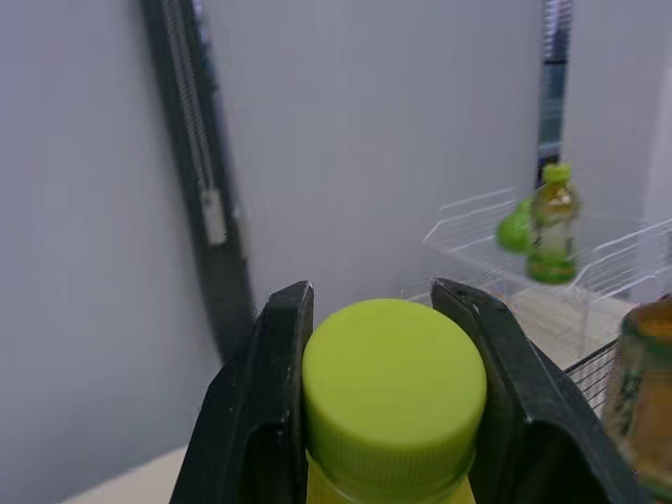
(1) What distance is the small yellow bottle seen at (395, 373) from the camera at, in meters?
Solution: 0.068 meters
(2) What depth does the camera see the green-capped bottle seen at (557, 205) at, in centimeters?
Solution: 52.0 centimeters
